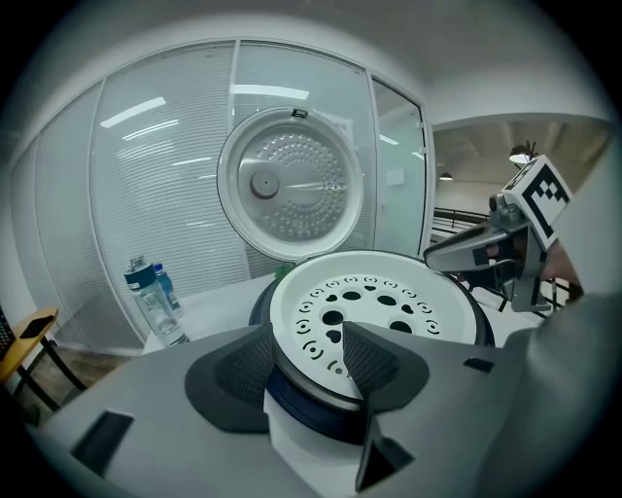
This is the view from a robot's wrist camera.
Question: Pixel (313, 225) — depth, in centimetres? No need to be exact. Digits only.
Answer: 26

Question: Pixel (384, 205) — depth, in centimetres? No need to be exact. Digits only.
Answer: 130

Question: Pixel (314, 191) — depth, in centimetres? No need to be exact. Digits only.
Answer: 25

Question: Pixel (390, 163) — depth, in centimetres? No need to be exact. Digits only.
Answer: 120

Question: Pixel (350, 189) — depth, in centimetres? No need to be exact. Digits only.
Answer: 29

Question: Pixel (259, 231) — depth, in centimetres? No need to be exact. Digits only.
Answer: 22

